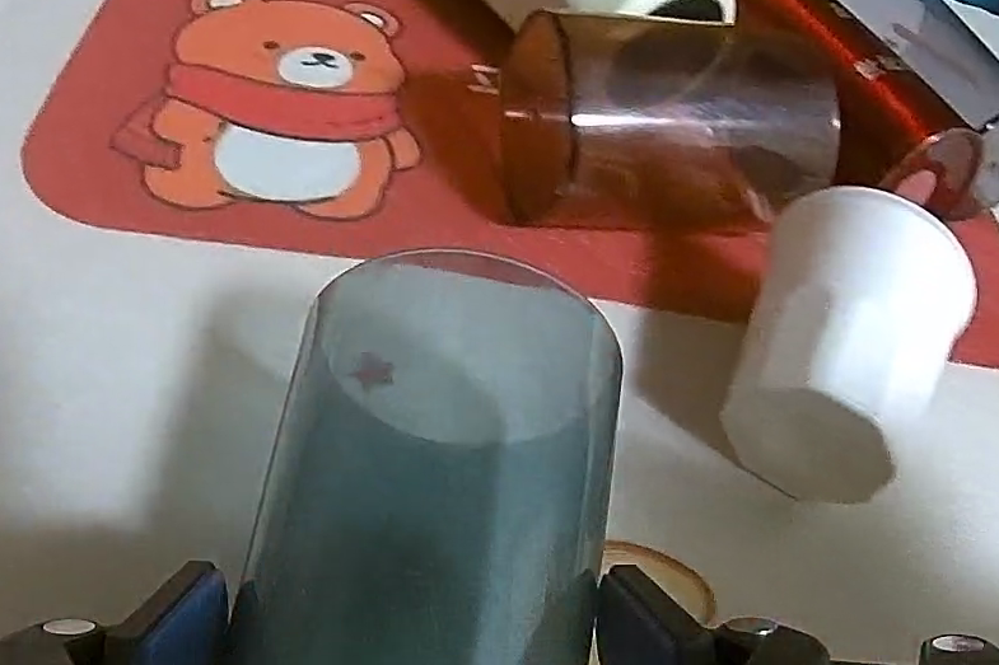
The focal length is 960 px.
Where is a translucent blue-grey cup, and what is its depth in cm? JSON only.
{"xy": [411, 622], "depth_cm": 13.1}
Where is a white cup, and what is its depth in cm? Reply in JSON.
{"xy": [864, 307], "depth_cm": 21.7}
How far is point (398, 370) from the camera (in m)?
0.15
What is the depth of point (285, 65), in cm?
32.9
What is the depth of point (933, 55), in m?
0.32
